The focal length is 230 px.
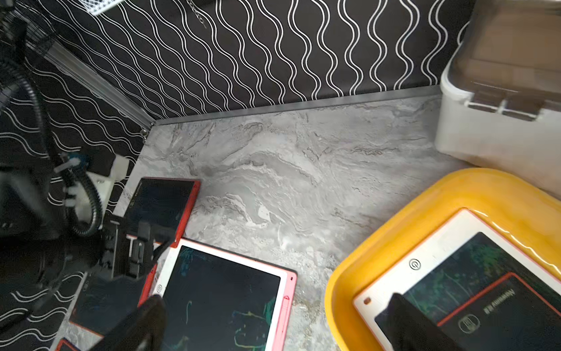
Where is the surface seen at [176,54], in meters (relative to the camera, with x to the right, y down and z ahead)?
(-0.227, -0.246, 0.497)

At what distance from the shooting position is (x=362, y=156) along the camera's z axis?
397 millimetres

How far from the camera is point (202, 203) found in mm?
495

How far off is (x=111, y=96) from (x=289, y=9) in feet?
1.833

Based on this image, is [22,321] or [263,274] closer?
[263,274]

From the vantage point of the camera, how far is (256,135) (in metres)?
0.522

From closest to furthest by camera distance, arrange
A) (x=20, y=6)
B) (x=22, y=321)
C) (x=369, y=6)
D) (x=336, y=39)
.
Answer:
(x=369, y=6)
(x=336, y=39)
(x=20, y=6)
(x=22, y=321)

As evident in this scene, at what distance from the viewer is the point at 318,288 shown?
33.3 centimetres

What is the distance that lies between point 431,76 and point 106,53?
697 millimetres

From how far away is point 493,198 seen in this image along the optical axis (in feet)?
0.876

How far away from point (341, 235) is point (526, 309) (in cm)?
20.7

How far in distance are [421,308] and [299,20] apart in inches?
17.25

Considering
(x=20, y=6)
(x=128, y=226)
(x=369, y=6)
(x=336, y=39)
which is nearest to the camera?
(x=128, y=226)

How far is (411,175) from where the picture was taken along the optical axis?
0.351 m

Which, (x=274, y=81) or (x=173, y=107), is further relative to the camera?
(x=173, y=107)

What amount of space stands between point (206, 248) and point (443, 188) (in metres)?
0.396

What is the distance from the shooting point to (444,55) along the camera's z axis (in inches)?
14.37

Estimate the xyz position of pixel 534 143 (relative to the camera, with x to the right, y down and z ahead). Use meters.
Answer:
(0.258, -0.030, 0.231)

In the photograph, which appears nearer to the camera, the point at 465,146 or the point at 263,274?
the point at 465,146

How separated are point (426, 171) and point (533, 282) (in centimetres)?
16.0

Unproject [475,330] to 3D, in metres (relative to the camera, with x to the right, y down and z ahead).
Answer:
(0.217, 0.161, 0.249)

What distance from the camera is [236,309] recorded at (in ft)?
1.192

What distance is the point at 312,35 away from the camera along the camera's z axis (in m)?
0.404
